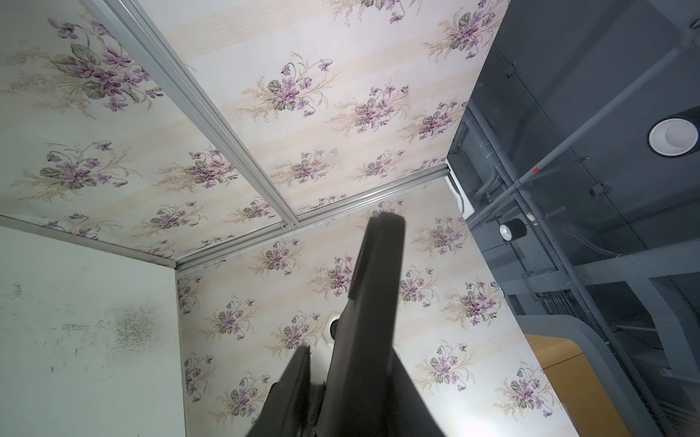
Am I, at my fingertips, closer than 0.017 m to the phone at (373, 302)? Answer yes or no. no
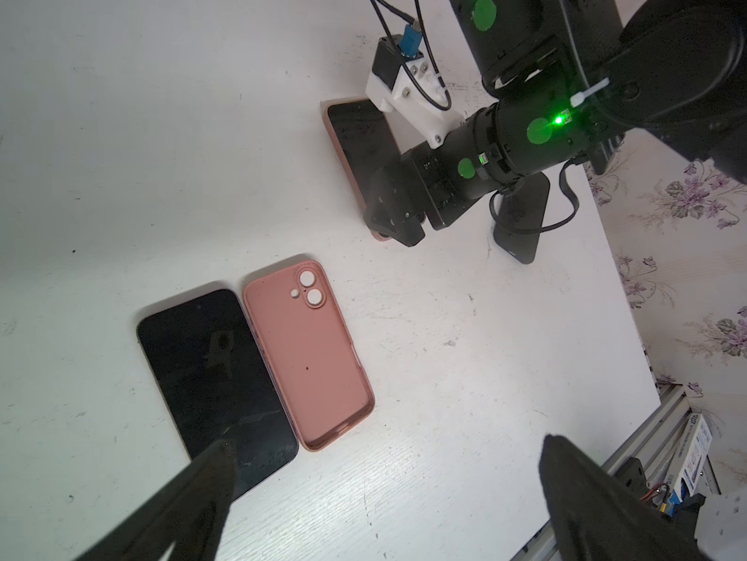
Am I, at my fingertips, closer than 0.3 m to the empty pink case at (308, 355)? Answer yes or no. yes
